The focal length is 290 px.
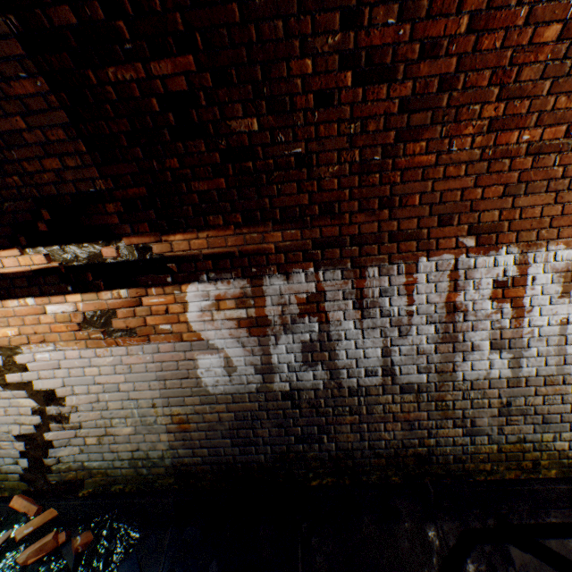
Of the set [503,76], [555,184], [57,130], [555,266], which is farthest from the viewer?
[555,266]

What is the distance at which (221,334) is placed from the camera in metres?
2.63

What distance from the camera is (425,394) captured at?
2.62 m

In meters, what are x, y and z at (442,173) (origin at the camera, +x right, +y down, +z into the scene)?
(1.18, -0.84, 2.14)

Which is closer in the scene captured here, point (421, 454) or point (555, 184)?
point (555, 184)

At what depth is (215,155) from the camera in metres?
2.08

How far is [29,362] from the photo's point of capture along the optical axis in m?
2.77

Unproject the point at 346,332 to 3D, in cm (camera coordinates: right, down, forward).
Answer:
(54, 42, 256)

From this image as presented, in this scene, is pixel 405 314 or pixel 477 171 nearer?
pixel 477 171

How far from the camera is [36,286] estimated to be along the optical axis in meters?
2.61

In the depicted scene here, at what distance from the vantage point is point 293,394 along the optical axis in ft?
8.85

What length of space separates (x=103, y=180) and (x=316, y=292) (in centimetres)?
191

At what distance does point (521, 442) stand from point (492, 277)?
5.27 feet

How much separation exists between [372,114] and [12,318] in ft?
11.7

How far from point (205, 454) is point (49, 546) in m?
1.60

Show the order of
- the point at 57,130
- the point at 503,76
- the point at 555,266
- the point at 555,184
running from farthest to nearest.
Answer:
the point at 555,266
the point at 555,184
the point at 57,130
the point at 503,76

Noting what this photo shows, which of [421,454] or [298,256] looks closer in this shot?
[298,256]

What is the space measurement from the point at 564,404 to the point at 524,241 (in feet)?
5.09

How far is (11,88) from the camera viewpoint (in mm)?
1786

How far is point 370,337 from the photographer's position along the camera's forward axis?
256 centimetres

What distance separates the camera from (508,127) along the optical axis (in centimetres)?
197

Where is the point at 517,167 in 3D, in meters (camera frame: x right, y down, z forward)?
(1.71, -0.87, 2.11)

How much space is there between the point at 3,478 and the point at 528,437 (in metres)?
5.29
